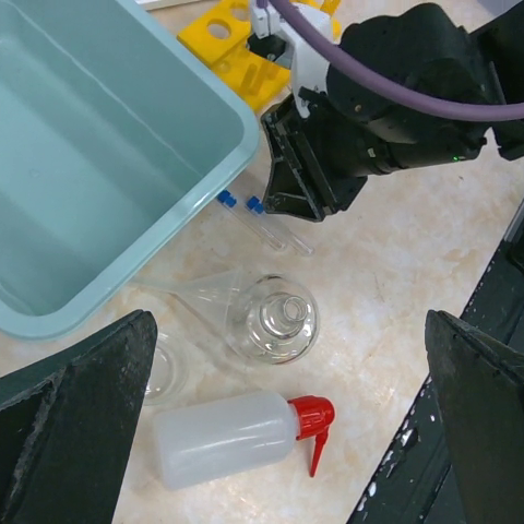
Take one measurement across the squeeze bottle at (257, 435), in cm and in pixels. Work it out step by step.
Real size ≈ 14.3 cm
Endpoints: (156, 446), (327, 429)
Size in pixels = √((327 - 156)² + (446 - 429)²) = 172 px
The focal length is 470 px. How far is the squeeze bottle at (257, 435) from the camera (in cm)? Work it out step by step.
Depth = focal length · real size / size in pixels = 470 · 14.3 / 172 = 39.1 cm
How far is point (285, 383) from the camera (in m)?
0.44
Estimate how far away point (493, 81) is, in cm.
27.5
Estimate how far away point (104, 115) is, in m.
0.44
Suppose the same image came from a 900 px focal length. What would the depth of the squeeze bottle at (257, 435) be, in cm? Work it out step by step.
Depth = focal length · real size / size in pixels = 900 · 14.3 / 172 = 74.8 cm
